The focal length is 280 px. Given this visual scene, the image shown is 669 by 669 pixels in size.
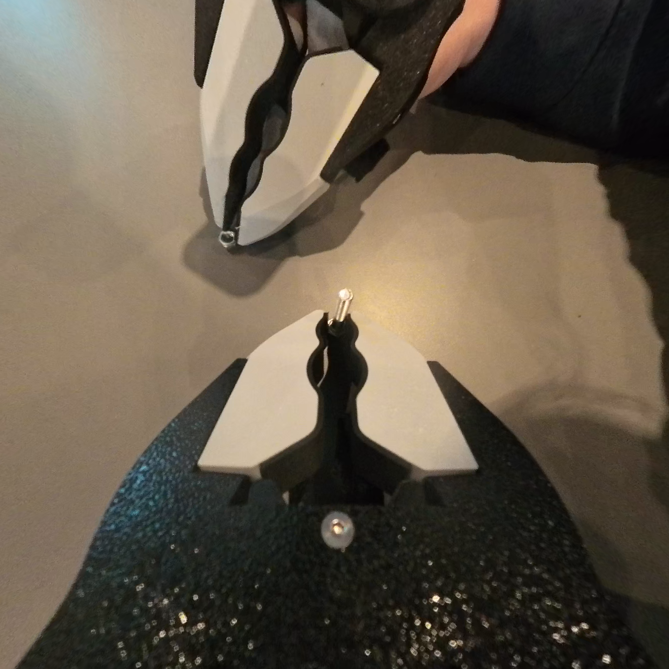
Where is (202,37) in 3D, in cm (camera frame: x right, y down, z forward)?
(-5.2, -11.7, 11.1)

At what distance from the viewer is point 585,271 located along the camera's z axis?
0.170 m

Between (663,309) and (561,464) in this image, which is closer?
(561,464)

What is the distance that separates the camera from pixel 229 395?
82 millimetres

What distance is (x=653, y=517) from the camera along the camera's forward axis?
0.442 ft

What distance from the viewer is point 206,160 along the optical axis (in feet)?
0.426

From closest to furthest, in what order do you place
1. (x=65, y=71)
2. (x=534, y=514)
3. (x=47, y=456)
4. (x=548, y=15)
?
1. (x=534, y=514)
2. (x=47, y=456)
3. (x=548, y=15)
4. (x=65, y=71)

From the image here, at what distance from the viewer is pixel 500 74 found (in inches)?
6.98

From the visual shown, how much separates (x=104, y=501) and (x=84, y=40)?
0.916 ft

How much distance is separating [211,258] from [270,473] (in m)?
0.124

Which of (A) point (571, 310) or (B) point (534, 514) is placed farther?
(A) point (571, 310)

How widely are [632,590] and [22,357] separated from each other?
0.296 meters

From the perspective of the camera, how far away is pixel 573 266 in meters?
0.171

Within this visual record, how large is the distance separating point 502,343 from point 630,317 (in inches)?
3.30

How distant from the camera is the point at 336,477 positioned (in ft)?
0.419

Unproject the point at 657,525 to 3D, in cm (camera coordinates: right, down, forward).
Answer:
(15.4, 9.1, 13.4)

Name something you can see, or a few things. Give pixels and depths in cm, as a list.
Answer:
- grey table (90,325): 13.6 cm

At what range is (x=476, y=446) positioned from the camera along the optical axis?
0.068m
